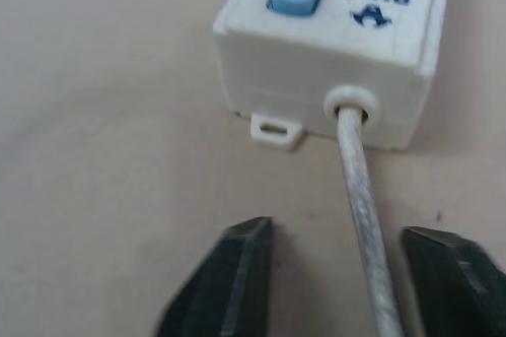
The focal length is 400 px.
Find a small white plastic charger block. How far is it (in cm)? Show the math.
Location: (347, 36)
Opposite edges: (219, 52), (437, 52)
Size in pixels = 437 - 219 = 218 px
True size ≈ 6.1 cm
Depth = focal length × true size / size in pixels = 400 × 6.1 / 218 = 11.2 cm
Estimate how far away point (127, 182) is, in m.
0.120
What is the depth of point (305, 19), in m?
0.110
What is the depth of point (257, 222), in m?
0.099
